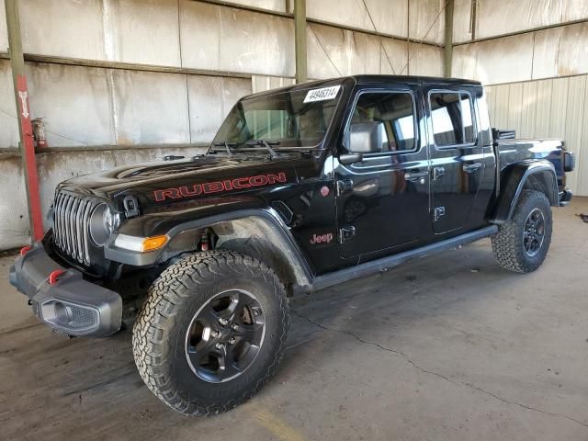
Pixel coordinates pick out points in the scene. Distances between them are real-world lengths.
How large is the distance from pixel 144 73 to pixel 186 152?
1.32 metres

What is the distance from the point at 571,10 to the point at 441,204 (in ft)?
27.4

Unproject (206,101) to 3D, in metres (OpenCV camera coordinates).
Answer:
(-1.44, -1.96, 7.69)

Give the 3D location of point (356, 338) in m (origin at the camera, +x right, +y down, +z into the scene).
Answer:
(0.43, 0.81, 3.22)

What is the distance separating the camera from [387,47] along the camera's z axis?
1035cm

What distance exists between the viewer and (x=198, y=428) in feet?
7.42

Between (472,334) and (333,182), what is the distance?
147cm

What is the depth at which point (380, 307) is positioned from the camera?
379 cm

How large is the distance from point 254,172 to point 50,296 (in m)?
1.18

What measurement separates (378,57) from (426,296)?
752 centimetres

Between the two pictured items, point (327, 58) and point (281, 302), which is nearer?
point (281, 302)

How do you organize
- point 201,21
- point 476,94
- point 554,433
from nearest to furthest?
point 554,433, point 476,94, point 201,21

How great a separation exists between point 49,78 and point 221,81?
2658 mm

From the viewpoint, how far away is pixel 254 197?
2480 mm

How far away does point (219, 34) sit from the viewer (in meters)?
7.67

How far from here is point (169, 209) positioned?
2242 millimetres

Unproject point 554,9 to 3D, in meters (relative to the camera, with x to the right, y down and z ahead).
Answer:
(5.32, -4.31, 9.55)

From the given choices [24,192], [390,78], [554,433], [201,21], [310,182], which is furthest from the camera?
[201,21]

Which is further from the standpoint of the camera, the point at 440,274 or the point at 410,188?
the point at 440,274

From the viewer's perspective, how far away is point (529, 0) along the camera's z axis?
32.4 ft

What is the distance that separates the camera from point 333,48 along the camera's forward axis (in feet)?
30.6

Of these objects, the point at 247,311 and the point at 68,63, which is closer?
the point at 247,311

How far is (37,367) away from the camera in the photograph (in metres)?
2.92
